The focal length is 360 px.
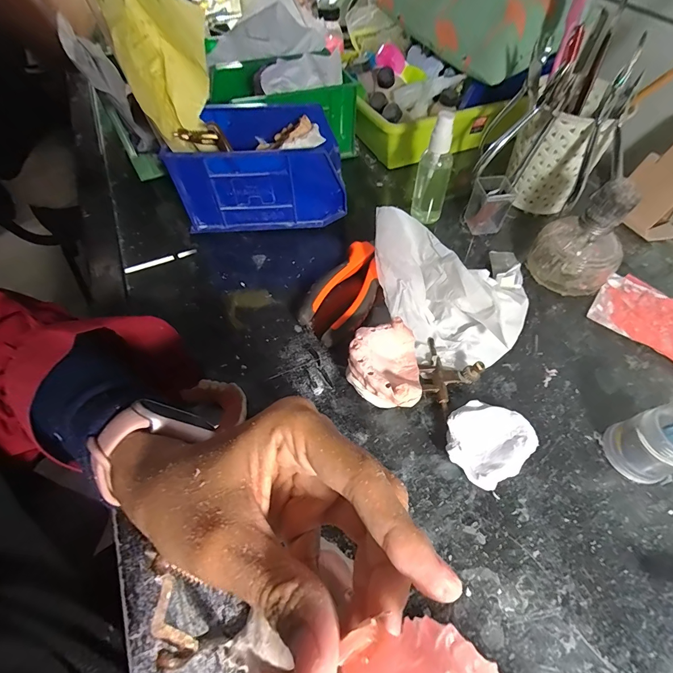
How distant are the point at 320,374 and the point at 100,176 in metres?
0.407

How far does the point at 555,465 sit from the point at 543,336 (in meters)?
0.118

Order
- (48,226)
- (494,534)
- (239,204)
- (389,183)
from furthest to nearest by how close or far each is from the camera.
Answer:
(48,226), (389,183), (239,204), (494,534)

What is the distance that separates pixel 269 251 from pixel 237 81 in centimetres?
25.0

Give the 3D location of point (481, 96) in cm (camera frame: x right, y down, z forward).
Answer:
(18.1, -29.6, 44.0)

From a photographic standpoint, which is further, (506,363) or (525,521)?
(506,363)

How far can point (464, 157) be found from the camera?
50.6 centimetres

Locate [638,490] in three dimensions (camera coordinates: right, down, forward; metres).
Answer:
(0.217, 0.111, 0.245)

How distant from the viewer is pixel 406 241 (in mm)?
316

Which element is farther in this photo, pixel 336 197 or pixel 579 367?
pixel 336 197

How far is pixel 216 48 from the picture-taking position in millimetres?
494

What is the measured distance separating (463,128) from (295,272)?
300 millimetres

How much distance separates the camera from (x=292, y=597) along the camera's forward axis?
10.3 cm

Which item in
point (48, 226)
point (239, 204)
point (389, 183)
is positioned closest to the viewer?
point (239, 204)

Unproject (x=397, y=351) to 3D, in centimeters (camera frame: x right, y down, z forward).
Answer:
(4.8, 1.2, 27.9)

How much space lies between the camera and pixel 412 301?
0.319 metres

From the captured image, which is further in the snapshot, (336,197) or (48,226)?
(48,226)

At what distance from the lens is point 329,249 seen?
389 millimetres

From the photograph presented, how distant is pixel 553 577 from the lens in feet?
0.715

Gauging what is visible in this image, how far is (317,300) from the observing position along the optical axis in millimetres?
324

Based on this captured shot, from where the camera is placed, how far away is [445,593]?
9.6 centimetres

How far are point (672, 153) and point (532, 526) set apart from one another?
0.420 metres

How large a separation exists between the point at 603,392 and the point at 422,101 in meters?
0.386
